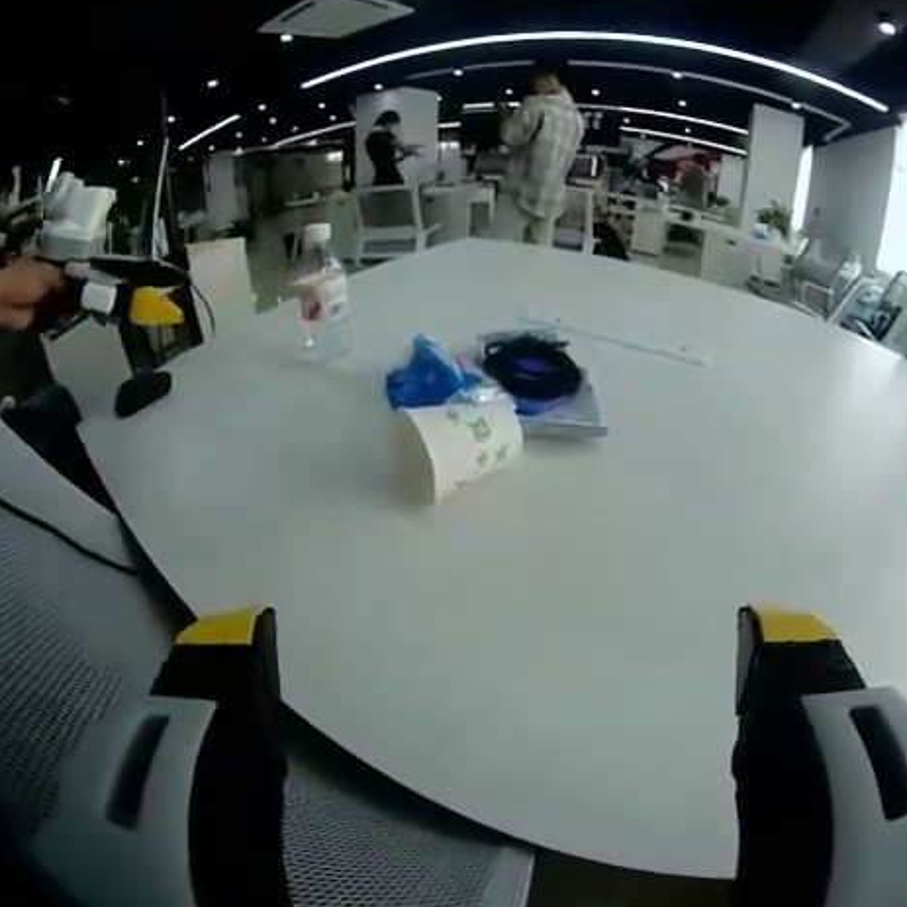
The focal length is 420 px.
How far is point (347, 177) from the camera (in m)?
4.99
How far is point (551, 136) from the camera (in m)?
1.70
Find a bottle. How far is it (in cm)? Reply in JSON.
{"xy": [316, 281], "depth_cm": 41.6}
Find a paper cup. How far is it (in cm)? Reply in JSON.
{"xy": [451, 443], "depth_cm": 29.0}
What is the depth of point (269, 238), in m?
4.52
